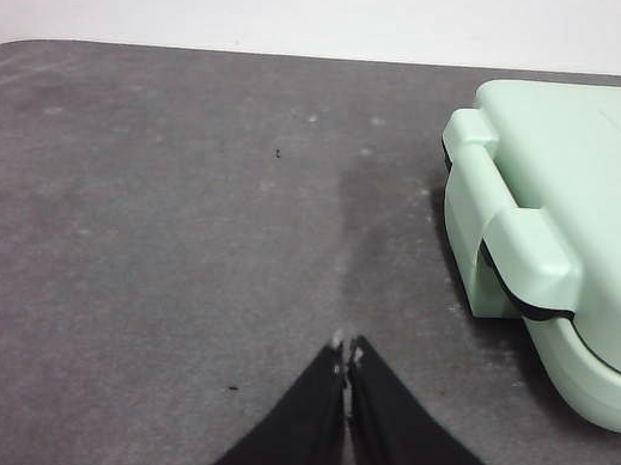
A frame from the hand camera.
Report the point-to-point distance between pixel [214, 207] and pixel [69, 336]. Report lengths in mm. 134 millimeters.
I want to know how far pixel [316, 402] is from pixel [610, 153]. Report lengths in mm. 258 millimeters.
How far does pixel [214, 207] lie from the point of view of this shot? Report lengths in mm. 382 millimeters.
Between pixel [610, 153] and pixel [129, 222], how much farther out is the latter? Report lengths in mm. 82 millimeters.
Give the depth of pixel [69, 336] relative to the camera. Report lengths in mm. 280 millimeters.
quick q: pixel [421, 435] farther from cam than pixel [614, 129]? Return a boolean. False
